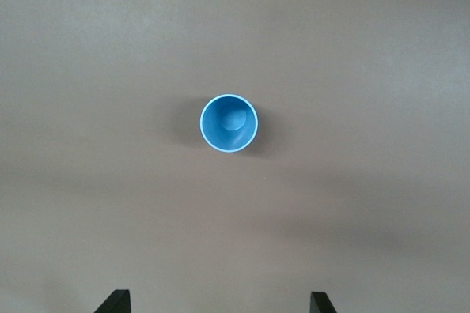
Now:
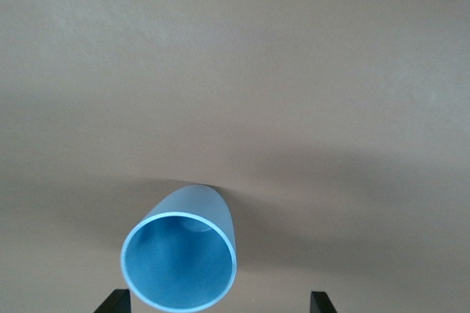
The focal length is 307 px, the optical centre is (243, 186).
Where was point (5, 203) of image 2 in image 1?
[117, 114]
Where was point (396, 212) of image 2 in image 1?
[350, 116]
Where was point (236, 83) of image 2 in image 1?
[254, 37]
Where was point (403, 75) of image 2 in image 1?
[349, 30]
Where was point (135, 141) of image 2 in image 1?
[195, 74]
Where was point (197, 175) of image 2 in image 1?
[231, 94]
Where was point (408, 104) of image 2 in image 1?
[353, 48]
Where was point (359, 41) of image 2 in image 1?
[323, 11]
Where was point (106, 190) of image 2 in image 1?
[177, 104]
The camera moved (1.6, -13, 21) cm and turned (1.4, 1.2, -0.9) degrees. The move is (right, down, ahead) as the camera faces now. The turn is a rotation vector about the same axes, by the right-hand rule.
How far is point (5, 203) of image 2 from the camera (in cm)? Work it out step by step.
Match in image 1: (117, 114)
Lens distortion: small
With the camera's turn undone = (117, 114) rotated by (-1.4, -1.2, 0.9) degrees = (111, 119)
Parallax in x = 111 − 5 = 106 px
Pixels from centre = 111 − 243 = -132 px
Depth = (focal length × move right − pixels from centre × move ahead) / parallax = (307 × 1.6 − (-132) × 21) / 106 = (491.2 − (-2772)) / 106 = 3263.2 / 106 = 30.8 cm
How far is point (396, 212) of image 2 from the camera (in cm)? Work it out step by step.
Match in image 1: (350, 116)
Lens distortion: small
With the camera's turn undone = (350, 116) rotated by (-1.4, -1.2, 0.9) degrees = (343, 126)
Parallax in y = 126 − 212 = -86 px
Pixels from centre = 126 − 186 = -60 px
Depth = (focal length × move down − pixels from centre × move ahead) / parallax = (307 × (-13) − (-60) × 21) / (-86) = (-3991 − (-1260)) / (-86) = -2731 / (-86) = 31.8 cm
